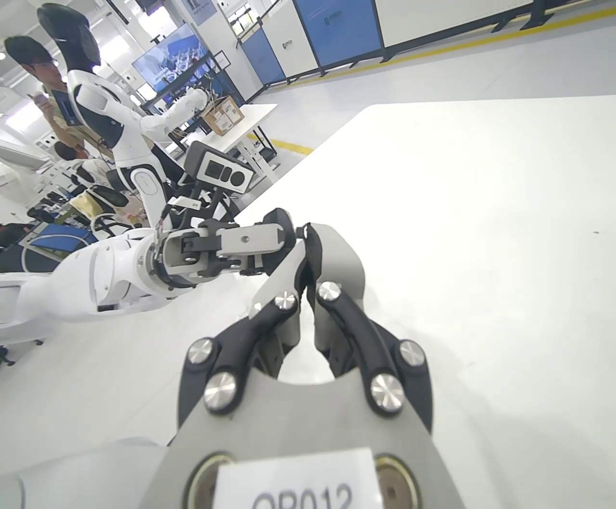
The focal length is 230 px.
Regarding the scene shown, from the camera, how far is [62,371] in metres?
2.00

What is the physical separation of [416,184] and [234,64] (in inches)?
235.84

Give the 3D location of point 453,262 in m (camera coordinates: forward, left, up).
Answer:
(0.262, -0.174, -0.024)

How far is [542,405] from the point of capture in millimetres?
165

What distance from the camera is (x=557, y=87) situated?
123.5cm

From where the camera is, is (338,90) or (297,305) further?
(338,90)

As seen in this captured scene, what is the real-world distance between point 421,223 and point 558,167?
0.552 feet

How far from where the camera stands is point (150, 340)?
1642 millimetres

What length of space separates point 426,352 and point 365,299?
89mm

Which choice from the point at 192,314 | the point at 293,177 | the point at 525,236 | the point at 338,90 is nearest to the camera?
the point at 525,236

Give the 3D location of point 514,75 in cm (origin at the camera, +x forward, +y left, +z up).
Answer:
(145.3, -138.2, 112.5)

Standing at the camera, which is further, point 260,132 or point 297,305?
point 260,132

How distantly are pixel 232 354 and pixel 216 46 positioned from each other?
20.469ft

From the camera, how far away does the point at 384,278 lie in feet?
0.96

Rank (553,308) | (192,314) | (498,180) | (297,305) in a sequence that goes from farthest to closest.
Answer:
(192,314)
(498,180)
(553,308)
(297,305)

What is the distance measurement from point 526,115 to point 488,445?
17.67 inches

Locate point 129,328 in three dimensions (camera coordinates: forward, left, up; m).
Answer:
(1.872, 1.569, -0.751)

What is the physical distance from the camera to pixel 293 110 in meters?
3.36

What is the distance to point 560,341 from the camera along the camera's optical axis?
0.593 feet

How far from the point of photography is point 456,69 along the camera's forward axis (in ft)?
6.01

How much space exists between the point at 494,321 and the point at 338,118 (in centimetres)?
264.0

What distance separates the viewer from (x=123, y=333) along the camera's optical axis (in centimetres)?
187.8

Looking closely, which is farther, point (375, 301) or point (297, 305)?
point (375, 301)
